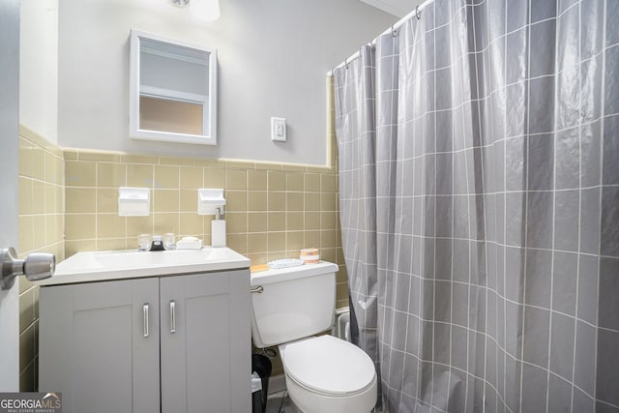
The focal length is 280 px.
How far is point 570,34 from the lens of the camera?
0.75 metres

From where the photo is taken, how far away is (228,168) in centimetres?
147

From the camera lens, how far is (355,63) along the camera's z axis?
1.55 metres

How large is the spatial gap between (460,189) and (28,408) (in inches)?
50.5

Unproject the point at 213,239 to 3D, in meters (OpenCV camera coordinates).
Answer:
(-0.48, 0.16, 1.39)

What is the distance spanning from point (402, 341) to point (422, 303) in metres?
0.23

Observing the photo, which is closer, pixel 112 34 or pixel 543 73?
pixel 543 73

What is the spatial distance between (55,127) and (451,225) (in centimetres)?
163

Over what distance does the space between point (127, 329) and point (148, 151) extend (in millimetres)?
800

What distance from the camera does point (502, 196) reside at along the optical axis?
2.89ft

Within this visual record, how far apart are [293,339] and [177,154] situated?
1064mm

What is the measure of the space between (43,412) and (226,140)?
1195 millimetres

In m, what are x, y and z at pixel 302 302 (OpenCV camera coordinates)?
(-0.04, 0.47, 1.38)

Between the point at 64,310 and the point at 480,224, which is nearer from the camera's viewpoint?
the point at 64,310

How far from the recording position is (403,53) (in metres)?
1.24

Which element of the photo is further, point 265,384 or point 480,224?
point 265,384

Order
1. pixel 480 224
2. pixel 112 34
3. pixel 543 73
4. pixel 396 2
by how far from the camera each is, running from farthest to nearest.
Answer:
pixel 396 2
pixel 112 34
pixel 480 224
pixel 543 73

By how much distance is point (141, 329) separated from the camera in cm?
90

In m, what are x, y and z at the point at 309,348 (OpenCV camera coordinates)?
(0.00, 0.65, 1.27)

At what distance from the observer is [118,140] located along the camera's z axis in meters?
1.26

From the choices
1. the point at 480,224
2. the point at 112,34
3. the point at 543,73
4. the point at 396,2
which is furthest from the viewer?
the point at 396,2

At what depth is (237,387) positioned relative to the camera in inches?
40.5

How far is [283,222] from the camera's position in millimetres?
1620
